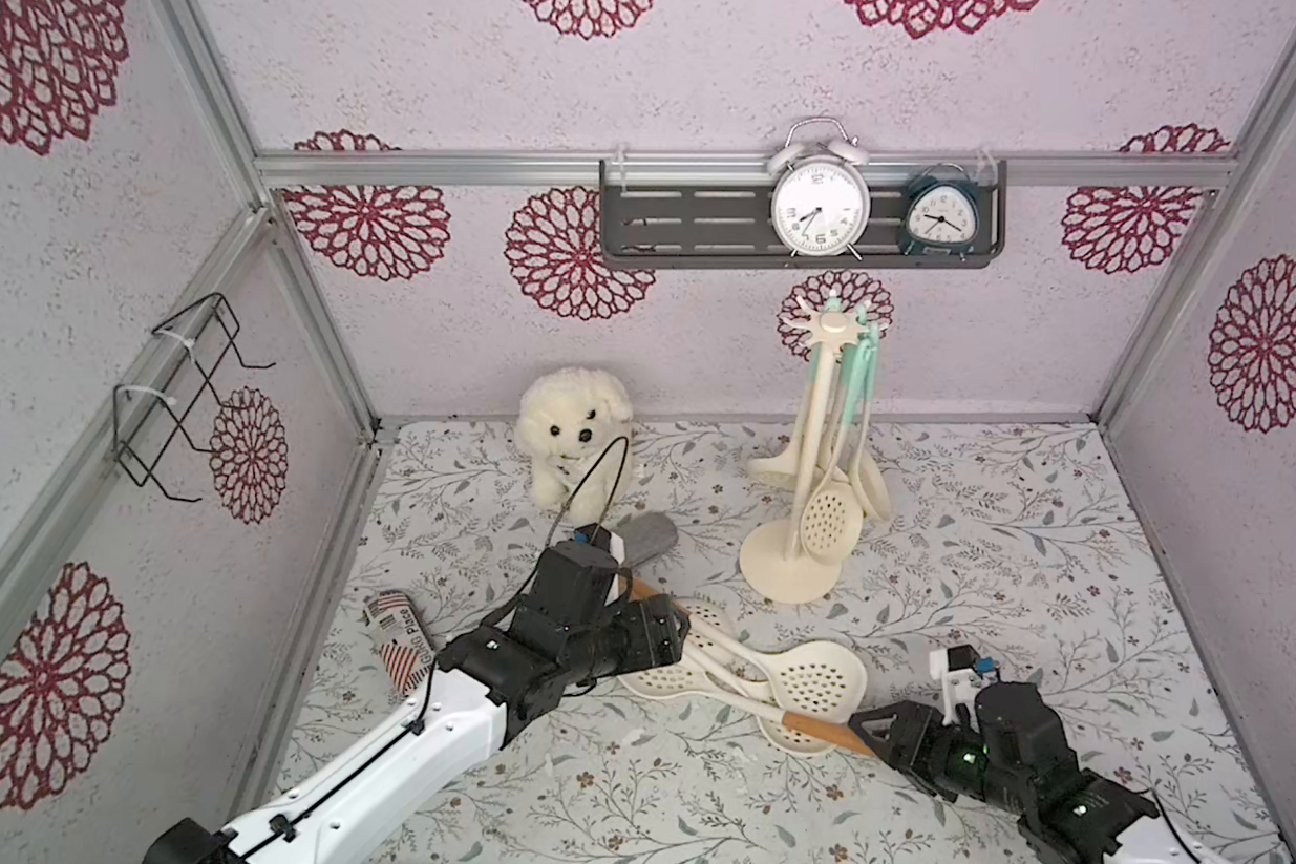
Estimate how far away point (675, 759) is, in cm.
89.5
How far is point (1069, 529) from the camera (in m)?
1.111
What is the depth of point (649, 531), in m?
1.062
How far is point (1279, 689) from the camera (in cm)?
91.9
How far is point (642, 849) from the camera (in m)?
0.836
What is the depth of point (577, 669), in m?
0.670
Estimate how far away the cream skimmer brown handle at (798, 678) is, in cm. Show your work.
Actual size ≈ 9.6 cm
Endpoints: (798, 636), (798, 719)
Size in pixels = 719 − 636 = 83 px
Focal length ≈ 780 px
Depth = focal length × actual size ÷ size in pixels = 780 × 9.6 ÷ 83 = 90.2 cm
